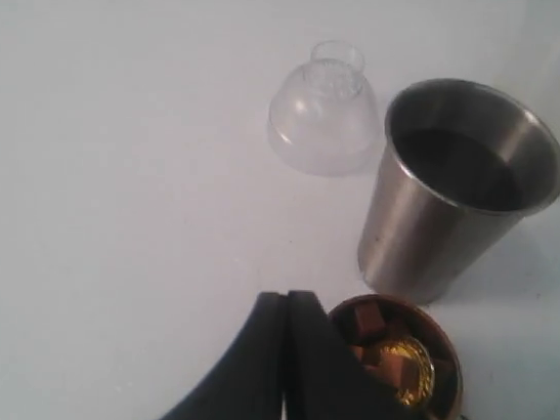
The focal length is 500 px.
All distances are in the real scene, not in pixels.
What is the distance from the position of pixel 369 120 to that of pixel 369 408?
1.062 ft

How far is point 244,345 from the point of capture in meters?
0.090

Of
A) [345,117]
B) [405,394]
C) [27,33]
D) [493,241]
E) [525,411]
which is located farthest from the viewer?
[27,33]

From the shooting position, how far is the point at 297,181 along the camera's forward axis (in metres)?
0.381

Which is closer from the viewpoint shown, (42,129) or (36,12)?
(42,129)

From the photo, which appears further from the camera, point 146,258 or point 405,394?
point 146,258

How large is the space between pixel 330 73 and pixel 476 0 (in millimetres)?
307

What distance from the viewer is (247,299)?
32.1 cm

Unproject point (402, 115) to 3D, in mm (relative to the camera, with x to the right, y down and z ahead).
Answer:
(66, -51, 268)

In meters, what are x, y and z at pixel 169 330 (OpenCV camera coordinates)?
(-0.066, 0.071, 0.305)

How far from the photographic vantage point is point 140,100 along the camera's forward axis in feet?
1.364

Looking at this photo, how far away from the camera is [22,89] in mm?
408

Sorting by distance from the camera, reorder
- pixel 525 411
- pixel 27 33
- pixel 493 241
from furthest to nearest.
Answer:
1. pixel 27 33
2. pixel 525 411
3. pixel 493 241

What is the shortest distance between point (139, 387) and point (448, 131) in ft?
0.740

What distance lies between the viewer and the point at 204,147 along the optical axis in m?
0.393

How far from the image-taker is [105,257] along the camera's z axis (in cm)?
32.8

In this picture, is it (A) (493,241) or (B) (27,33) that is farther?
(B) (27,33)

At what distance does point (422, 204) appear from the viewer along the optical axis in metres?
0.241

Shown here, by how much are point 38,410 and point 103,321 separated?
0.180 feet

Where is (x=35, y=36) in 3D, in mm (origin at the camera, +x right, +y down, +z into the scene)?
(-220, -156, 450)

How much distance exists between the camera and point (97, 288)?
315 millimetres

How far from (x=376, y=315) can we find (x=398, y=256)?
0.058 meters

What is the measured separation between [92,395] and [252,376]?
23.3cm
